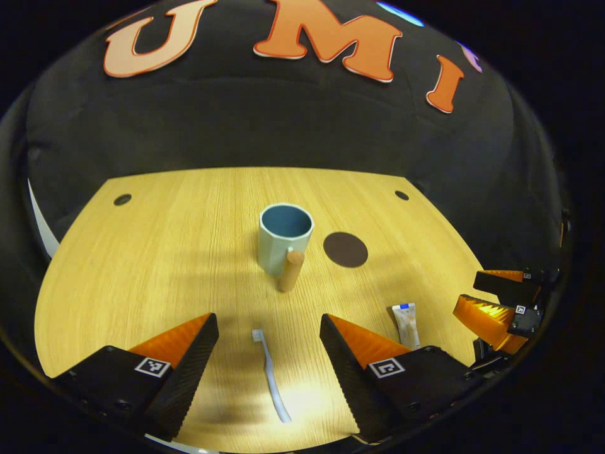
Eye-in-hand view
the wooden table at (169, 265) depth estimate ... 10.2 inches
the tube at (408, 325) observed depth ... 9.7 inches
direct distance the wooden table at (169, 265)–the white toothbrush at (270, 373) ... 9.2 inches
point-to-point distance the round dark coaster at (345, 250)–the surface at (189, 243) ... 10.9 inches
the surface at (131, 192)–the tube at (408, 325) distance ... 26.9 inches
